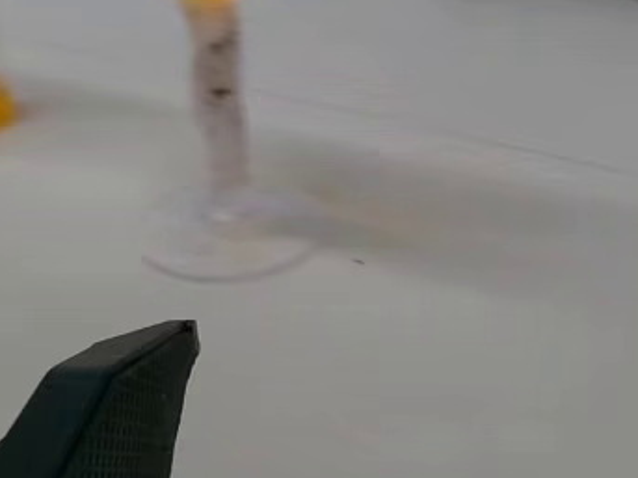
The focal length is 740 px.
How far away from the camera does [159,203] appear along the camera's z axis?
285mm

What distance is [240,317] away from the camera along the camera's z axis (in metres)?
0.225

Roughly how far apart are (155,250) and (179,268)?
1.6cm

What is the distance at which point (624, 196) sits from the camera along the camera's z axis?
0.281 meters

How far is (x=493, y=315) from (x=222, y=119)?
105mm

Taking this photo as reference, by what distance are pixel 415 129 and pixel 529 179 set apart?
64mm

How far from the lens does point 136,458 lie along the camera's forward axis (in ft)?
0.258

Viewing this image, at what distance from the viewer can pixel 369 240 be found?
0.849 ft

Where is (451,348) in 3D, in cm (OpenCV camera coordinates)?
(3.8, 3.2, 20.7)

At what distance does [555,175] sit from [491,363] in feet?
0.410

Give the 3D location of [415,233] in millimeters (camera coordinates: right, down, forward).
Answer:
(35, -2, 262)

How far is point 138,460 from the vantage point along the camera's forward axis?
0.079 meters

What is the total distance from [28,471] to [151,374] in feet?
0.076

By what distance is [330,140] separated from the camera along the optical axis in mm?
328

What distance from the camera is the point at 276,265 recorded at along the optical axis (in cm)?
24.8

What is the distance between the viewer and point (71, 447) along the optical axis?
0.065 m

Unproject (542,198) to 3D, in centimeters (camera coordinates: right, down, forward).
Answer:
(8.8, -1.6, 28.3)

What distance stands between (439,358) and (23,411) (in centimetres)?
14.8
